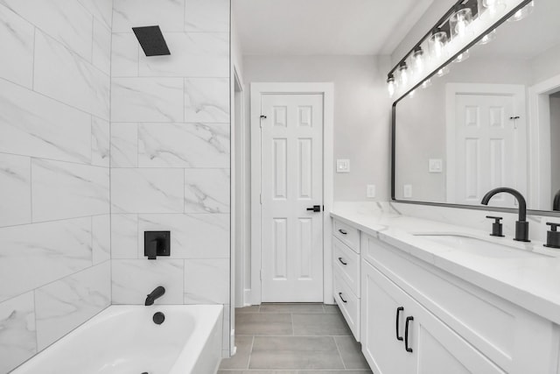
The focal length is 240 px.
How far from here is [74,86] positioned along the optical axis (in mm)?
1173

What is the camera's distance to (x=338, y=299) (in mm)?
1997

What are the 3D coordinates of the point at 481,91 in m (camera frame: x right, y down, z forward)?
(1.05, -0.50, 1.24)

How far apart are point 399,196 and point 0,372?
248 centimetres

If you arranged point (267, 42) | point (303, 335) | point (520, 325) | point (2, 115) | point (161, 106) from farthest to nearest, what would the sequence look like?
1. point (267, 42)
2. point (303, 335)
3. point (161, 106)
4. point (2, 115)
5. point (520, 325)

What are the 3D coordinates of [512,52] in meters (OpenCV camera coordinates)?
(1.06, -0.62, 1.09)

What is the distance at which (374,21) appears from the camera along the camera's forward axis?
184 cm

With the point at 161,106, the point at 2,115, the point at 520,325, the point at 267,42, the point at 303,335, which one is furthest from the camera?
the point at 267,42

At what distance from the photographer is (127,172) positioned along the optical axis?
1.45 meters

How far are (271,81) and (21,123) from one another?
178 centimetres

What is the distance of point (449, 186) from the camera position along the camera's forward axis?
1.50m

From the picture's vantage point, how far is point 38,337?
38.9 inches

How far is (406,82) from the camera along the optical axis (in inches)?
76.8

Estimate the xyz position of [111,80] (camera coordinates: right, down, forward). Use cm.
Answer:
(-103, -65, 145)

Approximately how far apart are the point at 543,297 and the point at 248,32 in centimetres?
227

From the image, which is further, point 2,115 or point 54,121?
point 54,121

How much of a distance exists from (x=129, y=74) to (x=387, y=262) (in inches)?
71.0

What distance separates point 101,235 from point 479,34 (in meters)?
2.36

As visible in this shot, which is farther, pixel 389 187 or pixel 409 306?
pixel 389 187

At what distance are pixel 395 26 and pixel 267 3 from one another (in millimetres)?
1040

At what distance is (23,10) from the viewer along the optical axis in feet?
3.05

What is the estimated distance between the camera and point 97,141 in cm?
134

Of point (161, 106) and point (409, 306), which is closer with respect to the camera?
point (409, 306)
